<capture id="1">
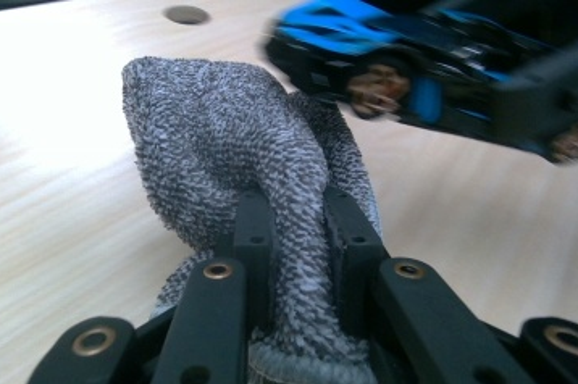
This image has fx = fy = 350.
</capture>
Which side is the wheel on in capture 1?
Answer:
right
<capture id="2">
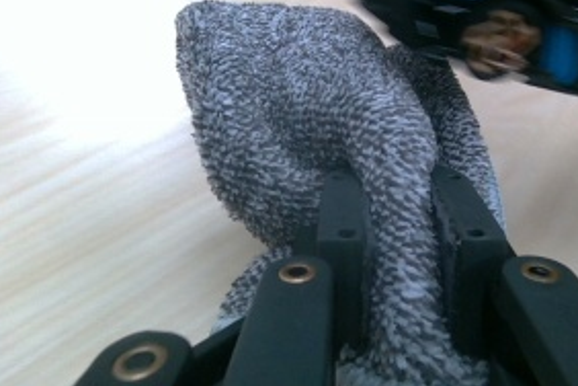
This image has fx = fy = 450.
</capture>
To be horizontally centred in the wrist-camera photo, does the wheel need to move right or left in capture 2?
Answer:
left
